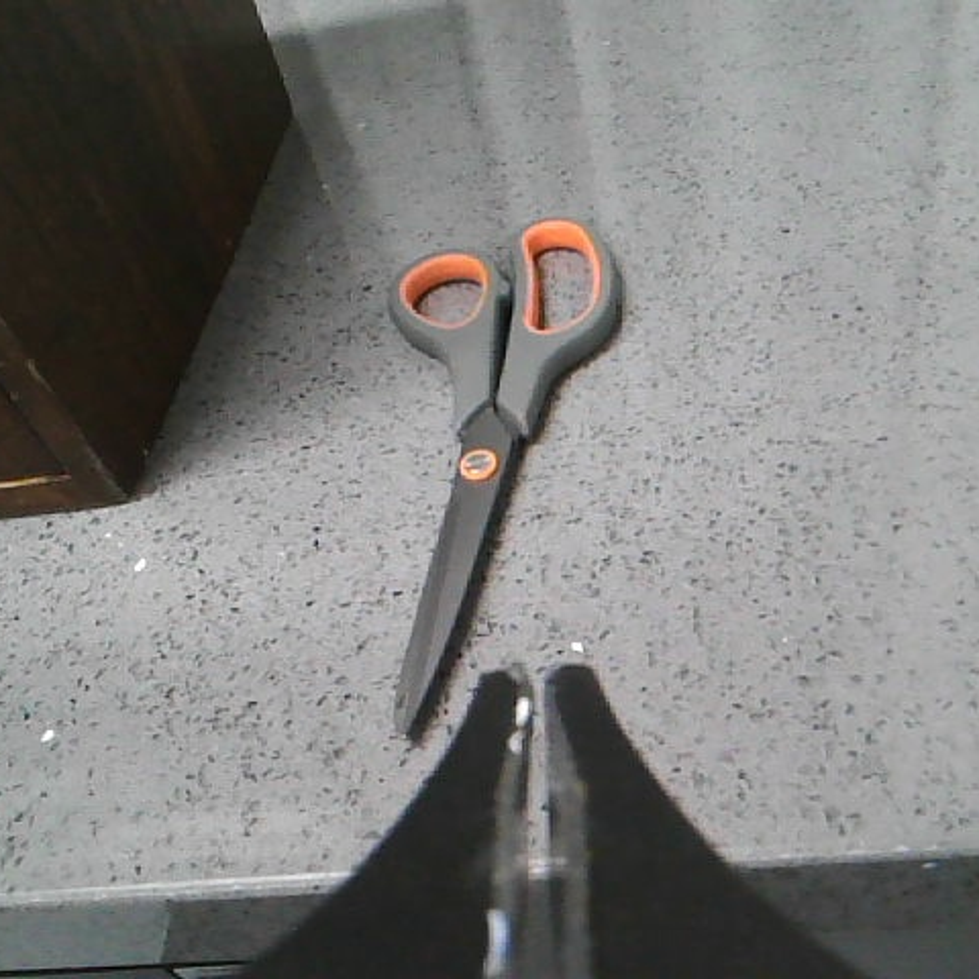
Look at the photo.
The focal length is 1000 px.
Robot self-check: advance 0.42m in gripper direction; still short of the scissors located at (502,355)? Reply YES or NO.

NO

